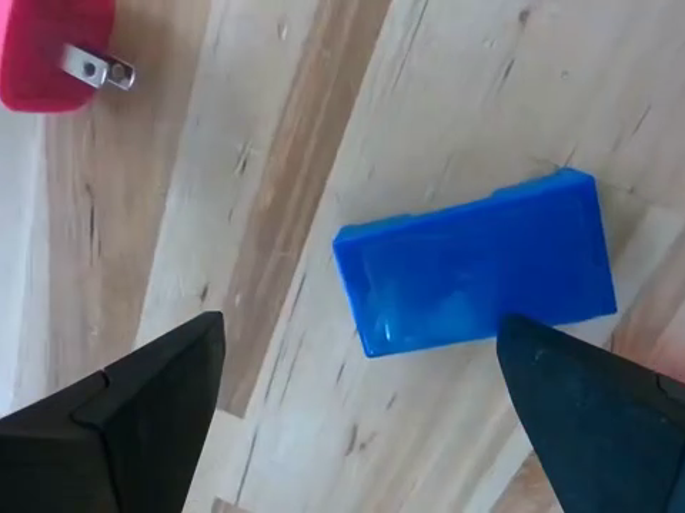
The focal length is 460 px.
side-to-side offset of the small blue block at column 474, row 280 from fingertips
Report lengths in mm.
That's 28 millimeters to the right.
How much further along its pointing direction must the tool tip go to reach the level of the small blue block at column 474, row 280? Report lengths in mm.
6 millimeters from the fingertips.
